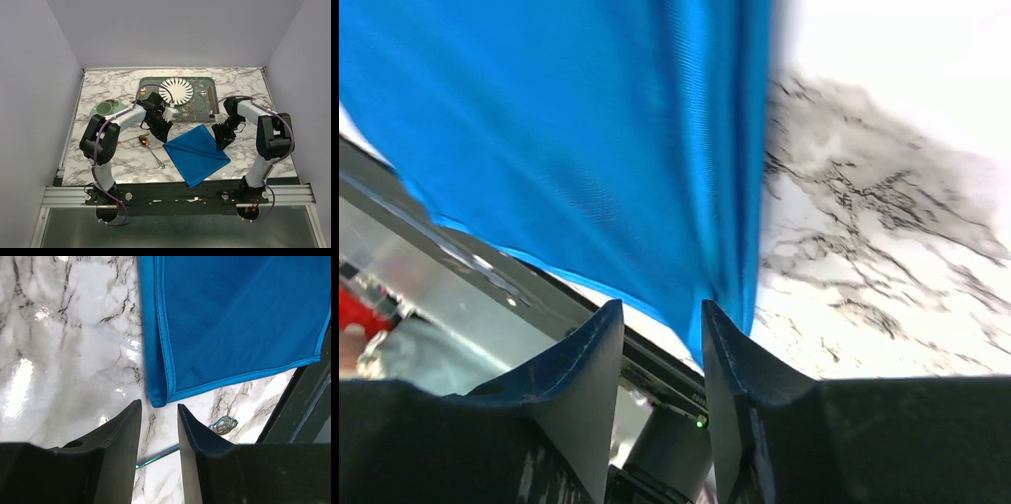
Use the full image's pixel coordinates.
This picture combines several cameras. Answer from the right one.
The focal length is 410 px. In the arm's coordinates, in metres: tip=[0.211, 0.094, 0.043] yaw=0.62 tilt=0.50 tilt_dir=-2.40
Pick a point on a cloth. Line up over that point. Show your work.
Cloth: at (581, 126)
Where the gripper would land: (695, 253)
Gap right in the picture ≈ -0.047 m
Gap up in the picture ≈ 0.043 m
Picture right, in the arm's axes = (cos(yaw), sin(yaw)) = (cos(0.62), sin(0.62)) = (0.814, 0.581)
Picture up, in the arm's axes = (-sin(yaw), cos(yaw)) = (-0.581, 0.814)
Move = gap right × picture right + gap up × picture up = -0.047 × (0.814, 0.581) + 0.043 × (-0.581, 0.814) = (-0.063, 0.008) m
Goal = tip + move = (0.211, 0.094) + (-0.063, 0.008) = (0.148, 0.102) m
Distance to move = √((-0.063)² + 0.008²) = 0.064 m
Lined up before moving (within 0.02 m)? 0.064 ≥ 0.02, so no
